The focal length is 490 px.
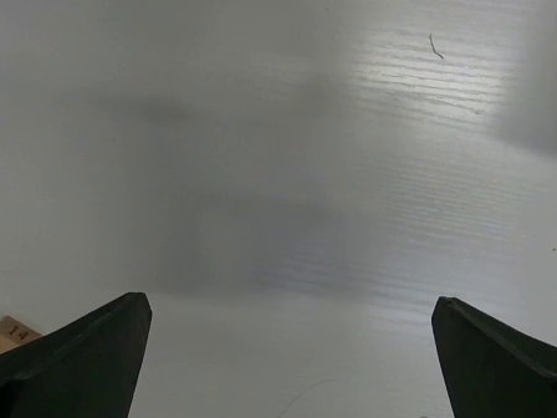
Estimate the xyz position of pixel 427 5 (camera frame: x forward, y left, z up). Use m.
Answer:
(0.202, -0.061, 0.083)

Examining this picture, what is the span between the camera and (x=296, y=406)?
0.265 meters

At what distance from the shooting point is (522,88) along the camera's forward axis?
0.208 m

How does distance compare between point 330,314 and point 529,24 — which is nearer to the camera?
point 529,24

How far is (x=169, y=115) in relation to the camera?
22.5 centimetres

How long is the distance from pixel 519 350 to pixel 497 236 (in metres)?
0.144

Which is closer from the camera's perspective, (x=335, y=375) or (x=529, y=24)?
(x=529, y=24)

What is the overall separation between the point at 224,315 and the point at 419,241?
0.345 ft

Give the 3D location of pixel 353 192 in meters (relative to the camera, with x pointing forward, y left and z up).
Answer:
(0.227, -0.035, 0.008)

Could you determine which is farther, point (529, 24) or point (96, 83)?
point (96, 83)

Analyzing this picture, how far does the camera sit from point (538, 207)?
221mm

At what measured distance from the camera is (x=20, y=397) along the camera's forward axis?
81 millimetres

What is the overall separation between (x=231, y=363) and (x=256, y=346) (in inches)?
0.71

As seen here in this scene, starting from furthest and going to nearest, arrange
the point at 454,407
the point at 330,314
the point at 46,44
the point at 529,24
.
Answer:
the point at 330,314, the point at 46,44, the point at 529,24, the point at 454,407

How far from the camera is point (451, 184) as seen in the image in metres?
0.222

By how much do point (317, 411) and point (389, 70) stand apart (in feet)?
0.596

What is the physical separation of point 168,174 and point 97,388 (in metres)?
0.135

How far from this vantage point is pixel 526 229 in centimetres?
22.5

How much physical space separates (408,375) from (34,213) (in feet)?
0.684

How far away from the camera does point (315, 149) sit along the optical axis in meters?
0.223

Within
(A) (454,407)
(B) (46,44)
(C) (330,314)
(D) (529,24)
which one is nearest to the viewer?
(A) (454,407)

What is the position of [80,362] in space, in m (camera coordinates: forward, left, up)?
(0.103, 0.042, -0.032)

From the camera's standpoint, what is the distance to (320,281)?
0.794ft
